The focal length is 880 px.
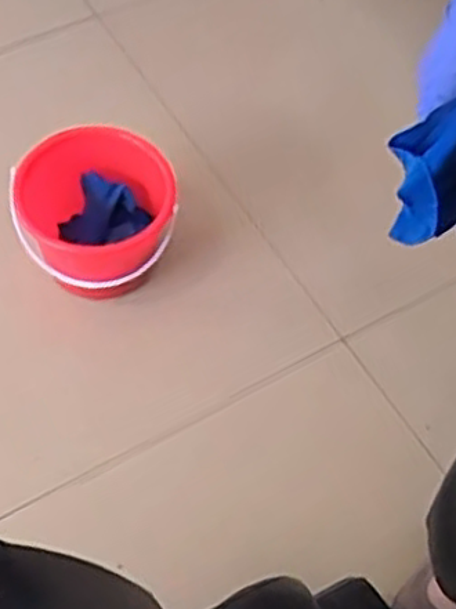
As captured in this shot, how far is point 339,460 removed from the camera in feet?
3.99

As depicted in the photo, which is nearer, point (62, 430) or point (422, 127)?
point (422, 127)

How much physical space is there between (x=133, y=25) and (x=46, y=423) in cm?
80.6

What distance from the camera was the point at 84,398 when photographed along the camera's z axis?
1.25 metres

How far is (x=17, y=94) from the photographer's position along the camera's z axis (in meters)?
1.56

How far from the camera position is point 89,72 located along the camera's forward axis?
1607mm

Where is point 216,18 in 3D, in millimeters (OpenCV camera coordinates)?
(-23, -551, 1725)

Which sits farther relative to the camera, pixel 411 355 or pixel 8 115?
pixel 8 115

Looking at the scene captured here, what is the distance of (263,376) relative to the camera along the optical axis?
4.157 ft

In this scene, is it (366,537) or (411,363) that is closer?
(366,537)

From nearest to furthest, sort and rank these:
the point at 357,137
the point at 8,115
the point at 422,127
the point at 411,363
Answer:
1. the point at 422,127
2. the point at 411,363
3. the point at 8,115
4. the point at 357,137

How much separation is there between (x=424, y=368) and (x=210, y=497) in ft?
1.20

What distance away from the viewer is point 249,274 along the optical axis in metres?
1.35

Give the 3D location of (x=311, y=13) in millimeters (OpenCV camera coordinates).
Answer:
(168, -586, 1804)

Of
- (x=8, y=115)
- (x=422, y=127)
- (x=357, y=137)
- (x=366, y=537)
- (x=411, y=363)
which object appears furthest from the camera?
(x=357, y=137)

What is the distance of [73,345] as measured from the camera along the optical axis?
1.31 meters

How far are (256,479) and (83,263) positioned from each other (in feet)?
1.28

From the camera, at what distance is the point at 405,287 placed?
1401 mm

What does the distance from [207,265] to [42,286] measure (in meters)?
0.26

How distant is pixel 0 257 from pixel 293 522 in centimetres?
62.5

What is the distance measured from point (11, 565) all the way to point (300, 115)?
1372 millimetres

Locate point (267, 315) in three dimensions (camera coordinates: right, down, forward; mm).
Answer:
(59, 17, 1310)

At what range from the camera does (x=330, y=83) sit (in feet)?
5.97
